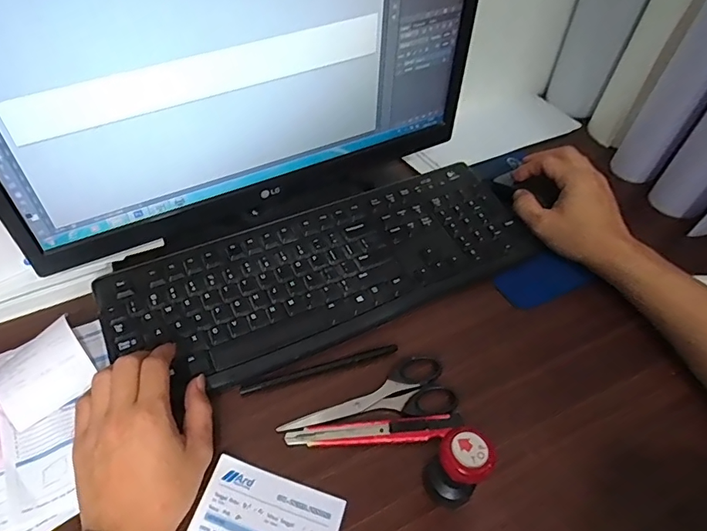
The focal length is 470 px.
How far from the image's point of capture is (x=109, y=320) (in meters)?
0.420

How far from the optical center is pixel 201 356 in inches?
16.10

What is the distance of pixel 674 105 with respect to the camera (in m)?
0.508

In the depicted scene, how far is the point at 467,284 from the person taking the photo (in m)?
0.493

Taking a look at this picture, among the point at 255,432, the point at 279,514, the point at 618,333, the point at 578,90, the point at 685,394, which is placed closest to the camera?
the point at 279,514

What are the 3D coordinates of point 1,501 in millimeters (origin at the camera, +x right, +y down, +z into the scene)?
(-268, 180, 332)

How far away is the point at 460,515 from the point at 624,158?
0.497 m

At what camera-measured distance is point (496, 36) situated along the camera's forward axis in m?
0.768

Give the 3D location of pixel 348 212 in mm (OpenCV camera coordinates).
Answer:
(-7, -58, 527)

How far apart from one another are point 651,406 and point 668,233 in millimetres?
265

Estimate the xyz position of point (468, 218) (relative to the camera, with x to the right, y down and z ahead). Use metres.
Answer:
(0.125, -0.051, 0.540)

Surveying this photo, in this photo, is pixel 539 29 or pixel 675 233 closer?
pixel 675 233

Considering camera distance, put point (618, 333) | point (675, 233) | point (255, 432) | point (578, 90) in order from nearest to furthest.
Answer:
point (255, 432)
point (618, 333)
point (675, 233)
point (578, 90)

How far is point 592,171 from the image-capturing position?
52.3 cm

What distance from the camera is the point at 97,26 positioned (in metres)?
0.465

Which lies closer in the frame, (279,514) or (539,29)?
(279,514)

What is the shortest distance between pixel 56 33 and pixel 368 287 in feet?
1.324

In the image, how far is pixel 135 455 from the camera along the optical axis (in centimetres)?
30.8

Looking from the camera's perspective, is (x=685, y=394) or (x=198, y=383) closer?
(x=198, y=383)

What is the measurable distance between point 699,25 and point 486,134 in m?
0.343

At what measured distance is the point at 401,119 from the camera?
0.492 meters

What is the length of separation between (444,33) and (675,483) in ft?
1.386

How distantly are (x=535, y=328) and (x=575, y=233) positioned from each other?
4.21 inches
